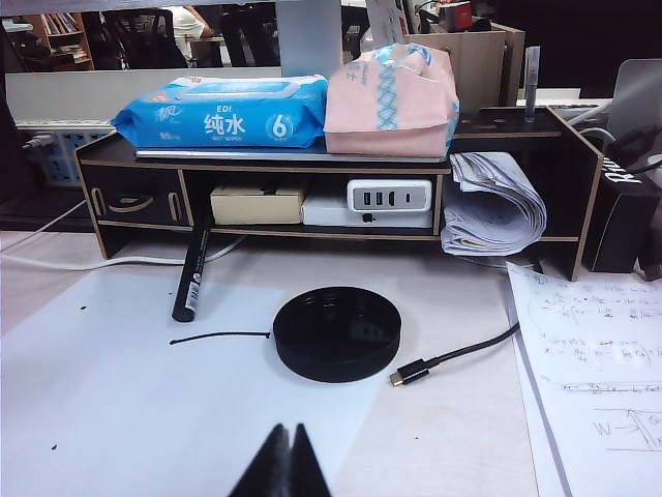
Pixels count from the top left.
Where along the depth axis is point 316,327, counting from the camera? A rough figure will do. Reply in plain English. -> The distance from the camera to point 316,327 is 0.38 m.
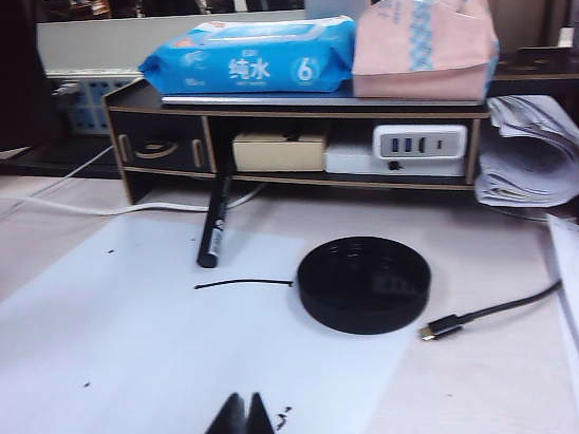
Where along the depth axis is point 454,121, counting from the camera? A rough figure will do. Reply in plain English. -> The distance from the camera to point 454,121 is 0.41 m.
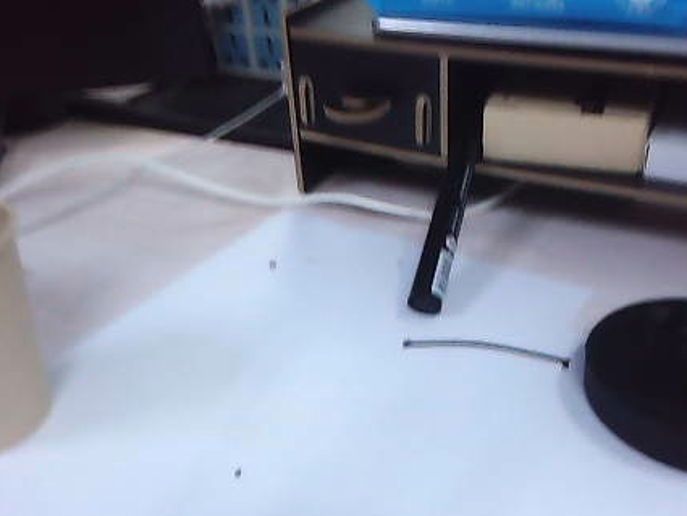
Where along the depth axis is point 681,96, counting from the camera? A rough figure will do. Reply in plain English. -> The distance from the camera to point 681,96 is 0.43 m.
